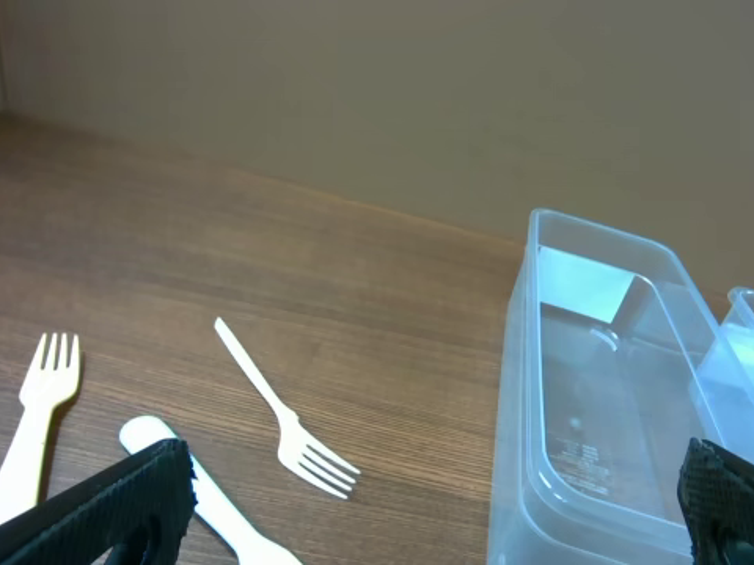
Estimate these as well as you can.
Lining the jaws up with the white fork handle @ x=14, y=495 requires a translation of 0.193m to the left and 0.116m down.
